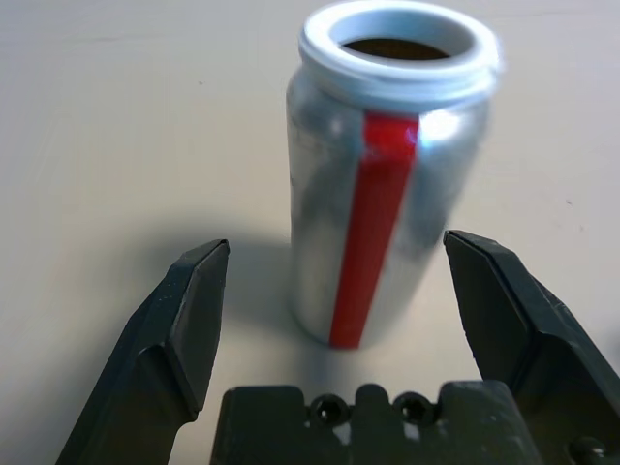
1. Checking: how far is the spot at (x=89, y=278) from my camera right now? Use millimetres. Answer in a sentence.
I'd estimate 159 millimeters.
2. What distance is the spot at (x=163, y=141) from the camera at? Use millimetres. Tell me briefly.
Depth: 227 millimeters.
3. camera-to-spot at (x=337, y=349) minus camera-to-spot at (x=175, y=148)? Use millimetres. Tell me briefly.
Approximately -76 millimeters.
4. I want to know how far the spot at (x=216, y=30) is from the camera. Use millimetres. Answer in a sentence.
It's 347 millimeters away.
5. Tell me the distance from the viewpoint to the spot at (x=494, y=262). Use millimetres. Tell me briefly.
Estimated at 100 millimeters.
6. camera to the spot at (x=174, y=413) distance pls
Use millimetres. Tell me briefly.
Estimated at 85 millimeters.
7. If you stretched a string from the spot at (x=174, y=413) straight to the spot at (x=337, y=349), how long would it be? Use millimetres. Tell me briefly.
Somewhere around 75 millimeters.
